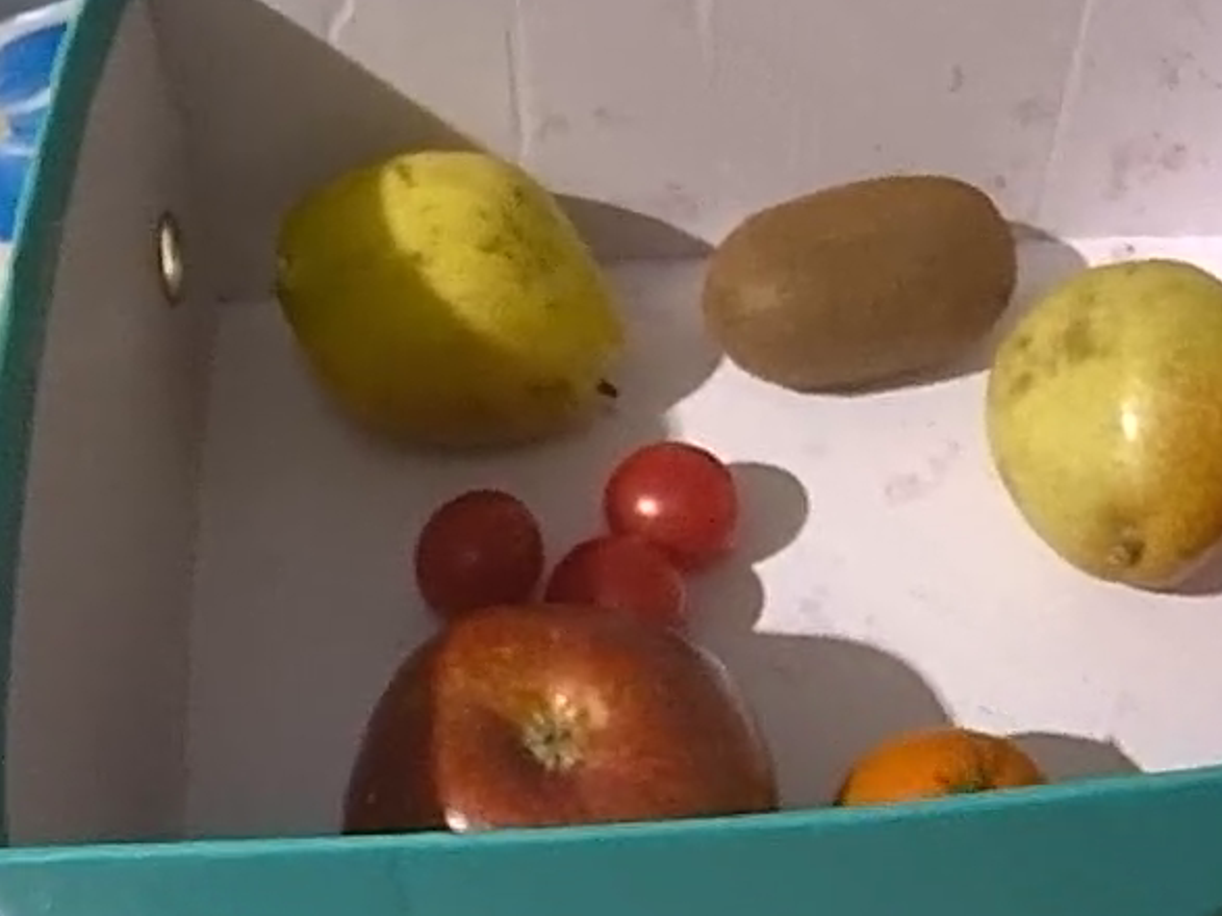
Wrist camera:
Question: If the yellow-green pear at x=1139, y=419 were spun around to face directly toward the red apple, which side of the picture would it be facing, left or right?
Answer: left

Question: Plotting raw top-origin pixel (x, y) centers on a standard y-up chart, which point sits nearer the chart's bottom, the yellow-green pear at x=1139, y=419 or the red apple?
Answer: the yellow-green pear

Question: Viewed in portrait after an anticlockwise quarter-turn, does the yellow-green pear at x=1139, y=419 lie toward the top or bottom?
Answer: top

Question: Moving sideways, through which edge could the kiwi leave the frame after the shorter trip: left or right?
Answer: right

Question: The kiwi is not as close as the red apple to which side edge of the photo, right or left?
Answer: left

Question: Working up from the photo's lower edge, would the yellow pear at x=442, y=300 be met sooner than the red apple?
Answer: no

